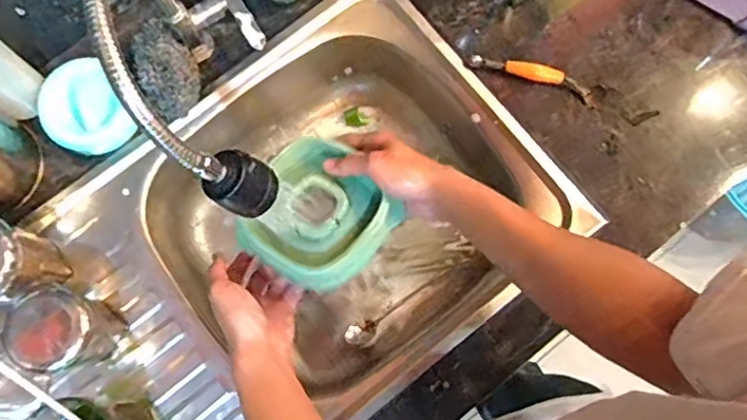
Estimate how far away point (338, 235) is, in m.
0.570
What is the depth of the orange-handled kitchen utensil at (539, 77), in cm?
69.8
